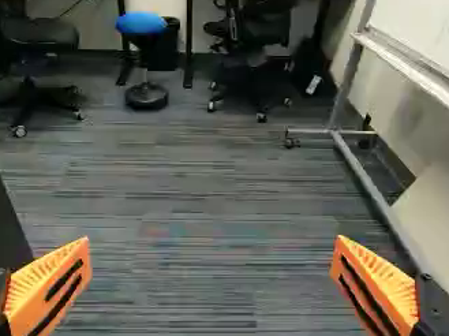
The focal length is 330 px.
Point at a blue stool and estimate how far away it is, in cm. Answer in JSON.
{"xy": [141, 28], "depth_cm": 198.1}
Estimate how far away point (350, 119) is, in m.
2.273
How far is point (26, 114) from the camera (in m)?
2.111
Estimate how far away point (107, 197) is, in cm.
158.5
